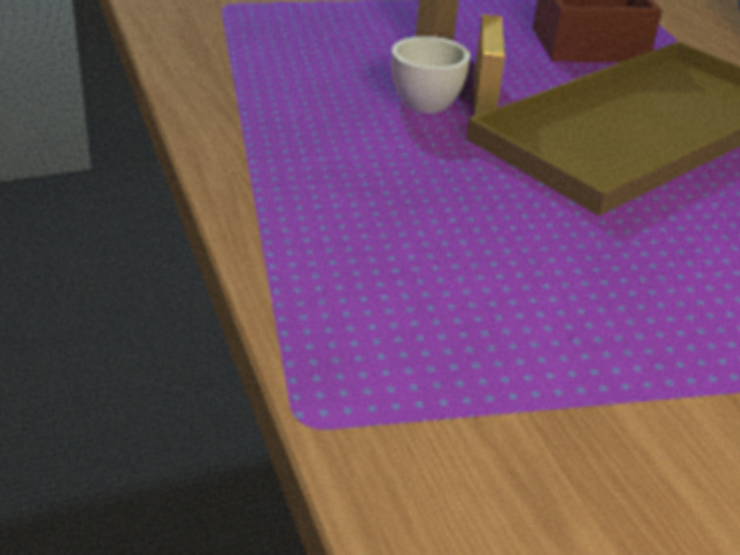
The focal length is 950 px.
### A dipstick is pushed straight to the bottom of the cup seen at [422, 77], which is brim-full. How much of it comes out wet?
1.2 in

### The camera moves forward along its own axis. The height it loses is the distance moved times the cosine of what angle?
52 degrees

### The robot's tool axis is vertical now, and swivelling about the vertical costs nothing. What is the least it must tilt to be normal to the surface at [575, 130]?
0 degrees

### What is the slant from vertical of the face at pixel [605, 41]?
0 degrees

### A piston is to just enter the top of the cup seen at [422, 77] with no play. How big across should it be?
1.6 in

